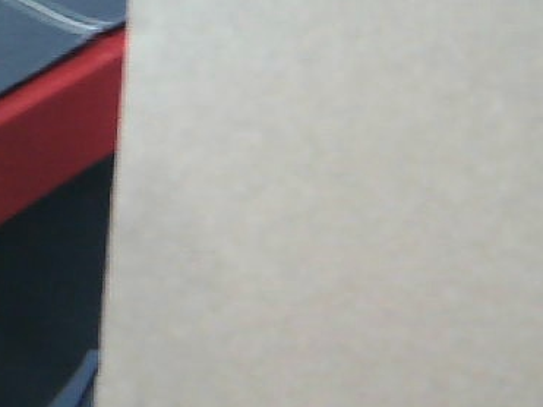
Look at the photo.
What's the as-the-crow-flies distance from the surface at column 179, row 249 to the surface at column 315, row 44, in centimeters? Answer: 2.9 cm
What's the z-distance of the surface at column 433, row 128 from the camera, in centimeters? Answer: 8.3 cm
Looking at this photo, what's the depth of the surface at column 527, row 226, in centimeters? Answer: 8.1 cm
